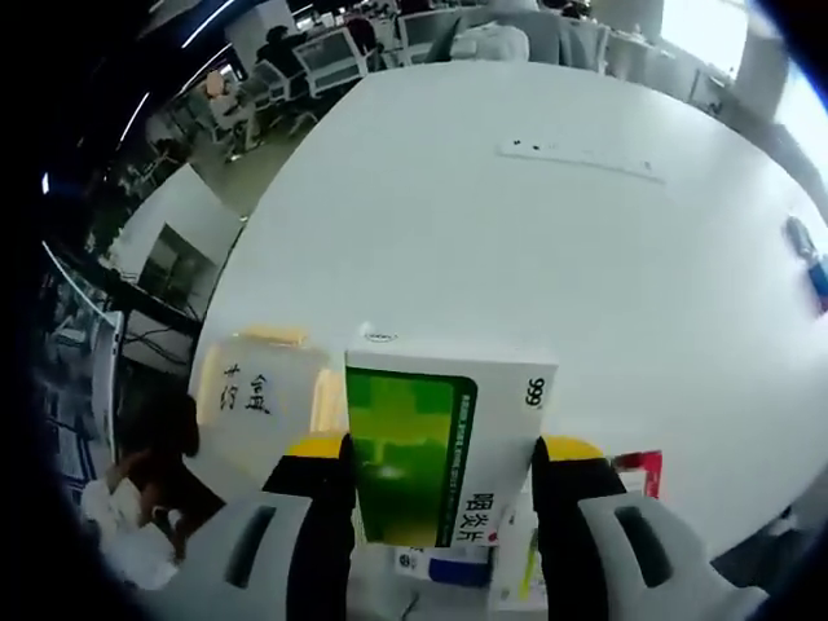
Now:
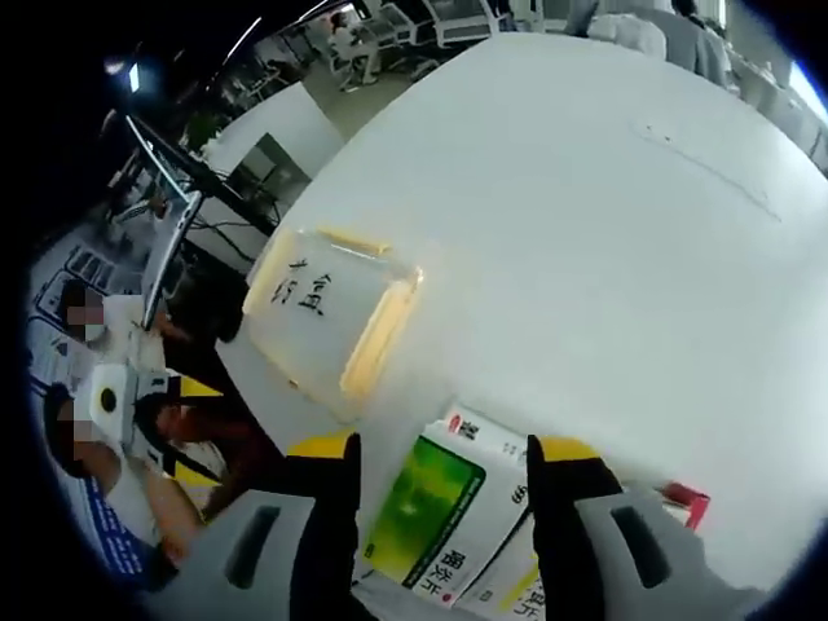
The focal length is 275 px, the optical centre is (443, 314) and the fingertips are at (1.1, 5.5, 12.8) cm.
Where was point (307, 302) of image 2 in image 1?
[252, 404]
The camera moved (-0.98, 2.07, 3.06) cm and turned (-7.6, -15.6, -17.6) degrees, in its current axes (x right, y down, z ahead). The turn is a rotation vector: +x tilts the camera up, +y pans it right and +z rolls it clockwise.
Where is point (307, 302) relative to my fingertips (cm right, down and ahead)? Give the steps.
Same point in image 1: (252, 404)
Lens distortion: too large to triangulate
Estimated depth ≈ 28.7 cm
Right of the camera ≈ -15.6 cm
Down from the camera ≈ -1.5 cm
From the fingertips = (right, down, depth) - fingertips = (-15.6, -1.5, 28.7) - (1.1, 5.5, 12.8) = (-16.7, -7.0, 15.9) cm
If I closed now, would that point be between the fingertips? no
